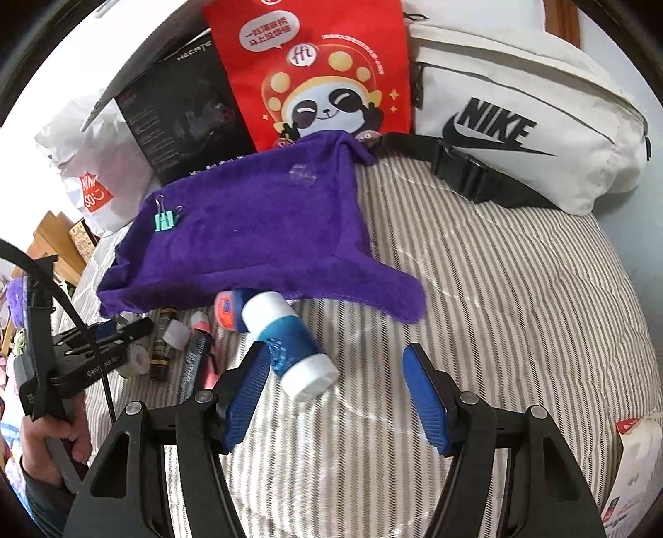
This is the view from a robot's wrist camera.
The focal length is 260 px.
What's the distance to pixel (x=342, y=440) from the camera position?
(A) 14.0 centimetres
(B) 6.7 centimetres
A
What's the distance to the red-lidded jar at pixel (x=226, y=311) from the camera position?
(A) 18.7 centimetres
(B) 84.3 centimetres
(C) 39.7 centimetres
(D) 179.0 centimetres
A
What's the distance to the white-and-blue bottle at pixel (x=290, y=344) from the camera position?
(A) 15.0 centimetres
(B) 8.4 centimetres
A
What's the distance to pixel (x=410, y=130) from the camera position?
(A) 30.4 centimetres
(B) 11.8 centimetres
(C) 18.9 centimetres
A
What's the distance to pixel (x=157, y=207) from the camera position?
(A) 66.8 centimetres
(B) 32.5 centimetres
B
